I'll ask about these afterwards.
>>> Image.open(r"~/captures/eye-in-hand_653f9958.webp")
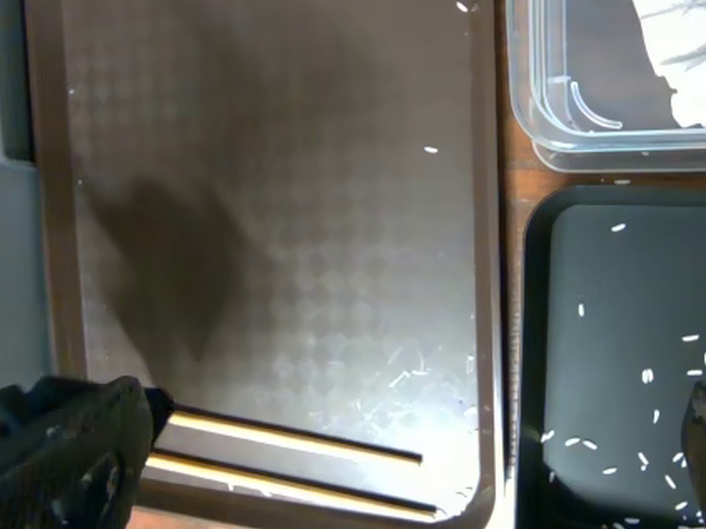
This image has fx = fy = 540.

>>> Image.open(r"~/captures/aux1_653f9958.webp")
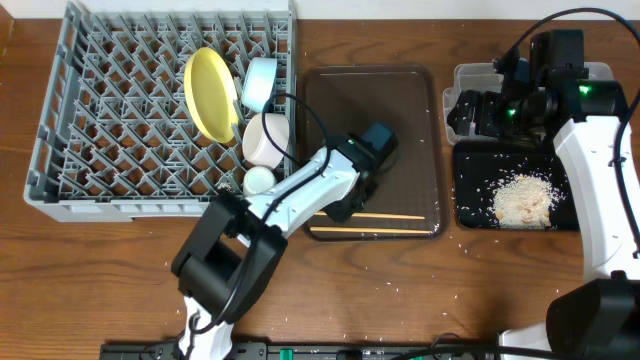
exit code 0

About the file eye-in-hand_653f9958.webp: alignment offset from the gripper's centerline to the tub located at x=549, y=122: Right: 6.8 cm; up: 0.8 cm.
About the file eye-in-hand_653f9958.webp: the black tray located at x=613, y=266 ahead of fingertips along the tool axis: 16.2 cm.
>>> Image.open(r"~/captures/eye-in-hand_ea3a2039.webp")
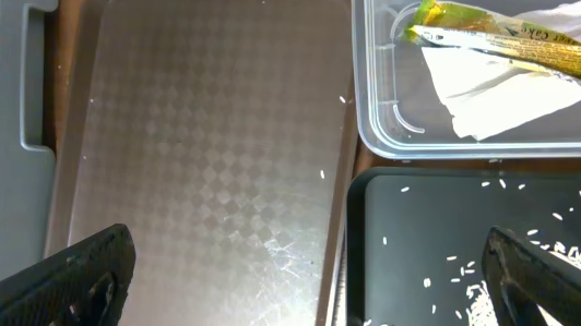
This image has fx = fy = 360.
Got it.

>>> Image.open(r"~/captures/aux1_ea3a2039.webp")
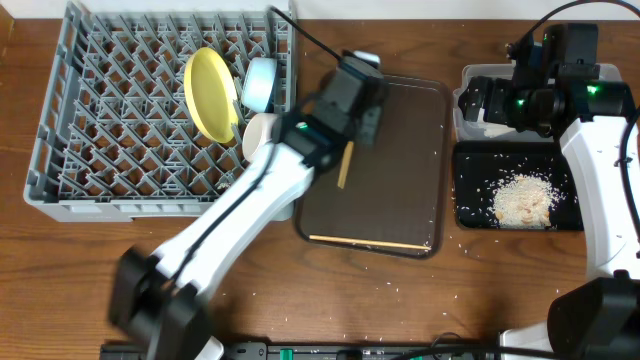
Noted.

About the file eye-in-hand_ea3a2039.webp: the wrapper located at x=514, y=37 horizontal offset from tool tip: Right: 14.3 cm.
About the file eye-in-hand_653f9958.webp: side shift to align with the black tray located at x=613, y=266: Right: 9.9 cm.
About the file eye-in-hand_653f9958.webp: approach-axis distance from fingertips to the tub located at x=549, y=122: 19.3 cm.
